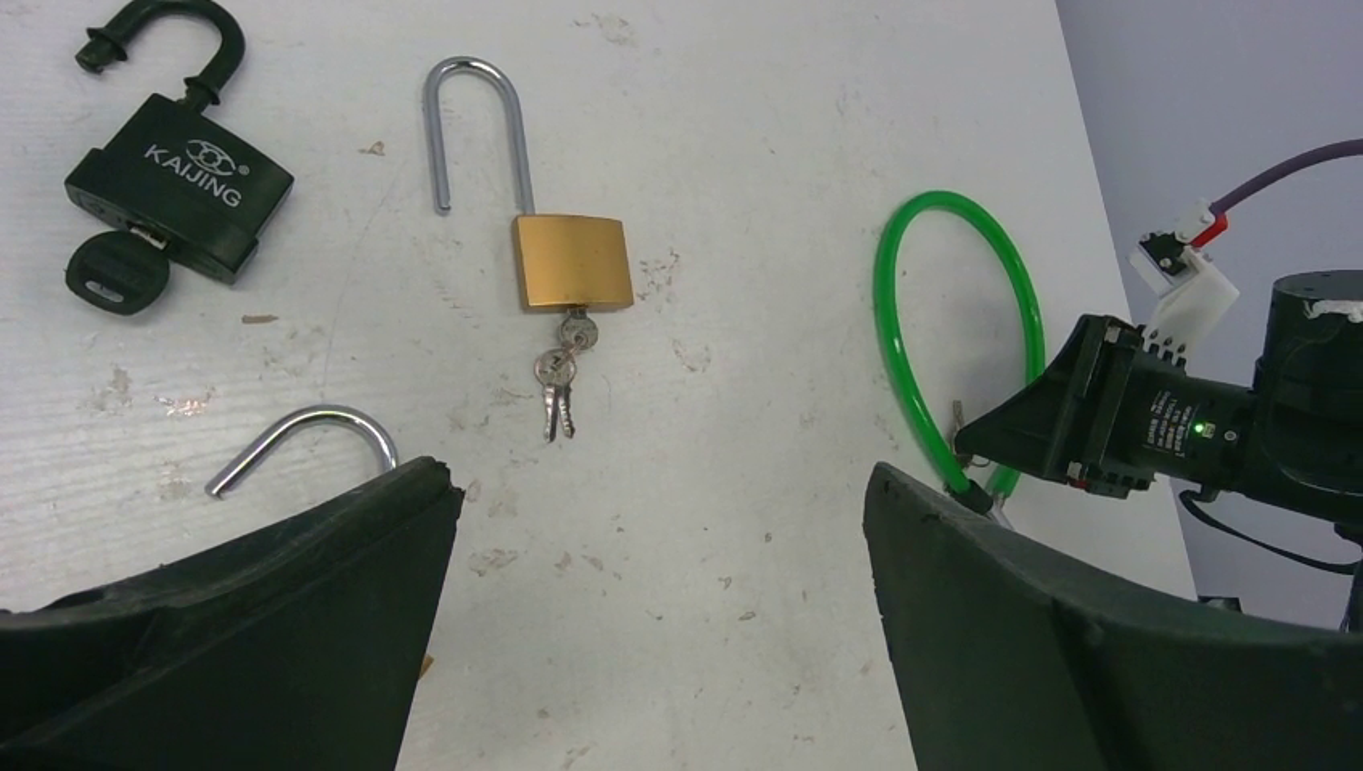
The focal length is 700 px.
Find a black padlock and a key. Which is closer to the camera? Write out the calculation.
Black padlock: pixel (177, 183), depth ≈ 24.8 cm
Key: pixel (555, 368), depth ≈ 33.9 cm
Compare the depths: 24.8 < 33.9
Closer: black padlock
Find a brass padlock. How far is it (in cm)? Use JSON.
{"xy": [569, 248], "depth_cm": 33.9}
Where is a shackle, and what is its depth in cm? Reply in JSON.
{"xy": [102, 52], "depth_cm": 25.7}
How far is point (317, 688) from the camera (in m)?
0.094
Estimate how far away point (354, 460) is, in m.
0.291
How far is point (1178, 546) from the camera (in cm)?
64.2
